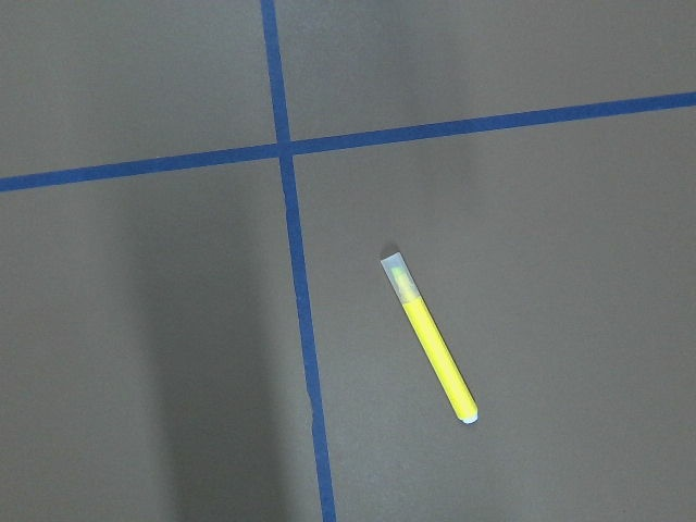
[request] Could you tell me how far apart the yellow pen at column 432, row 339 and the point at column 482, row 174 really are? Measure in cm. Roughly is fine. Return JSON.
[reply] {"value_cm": 13}
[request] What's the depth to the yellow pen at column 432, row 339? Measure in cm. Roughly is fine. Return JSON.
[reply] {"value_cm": 37}
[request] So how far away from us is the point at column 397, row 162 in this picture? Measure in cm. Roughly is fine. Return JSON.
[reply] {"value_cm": 37}
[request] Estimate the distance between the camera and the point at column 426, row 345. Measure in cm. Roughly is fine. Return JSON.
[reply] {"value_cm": 37}
